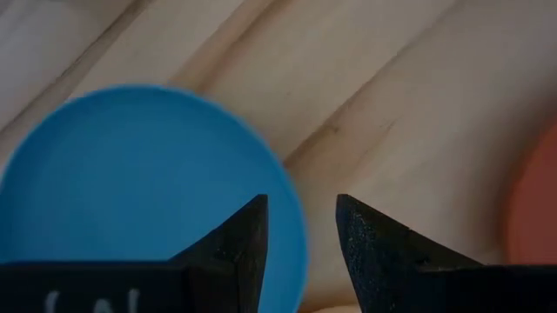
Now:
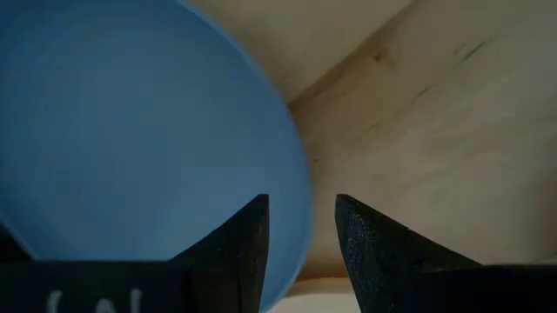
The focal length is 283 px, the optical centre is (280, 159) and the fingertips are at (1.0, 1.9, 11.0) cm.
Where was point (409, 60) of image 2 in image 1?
[354, 131]
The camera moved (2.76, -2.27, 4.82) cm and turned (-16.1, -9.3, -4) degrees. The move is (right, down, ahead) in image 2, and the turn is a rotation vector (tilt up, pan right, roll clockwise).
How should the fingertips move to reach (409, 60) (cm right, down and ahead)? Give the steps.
In image 1: (354, 131)
Lens distortion: small, but the shift is too small to rely on once the turn is undone
Depth by eye ~ 11.6 cm
Right of the camera = (x - centre x) * depth / focal length = (409 - 280) * 11.6 / 283 = 5.3 cm
Down from the camera = (y - centre y) * depth / focal length = (60 - 159) * 11.6 / 283 = -4.1 cm
Offset = (right, down, depth) - fingertips = (5.3, -4.1, 11.6) - (1.0, 1.9, 11.0) = (4.3, -6.0, 0.6) cm
Between the fingers? no
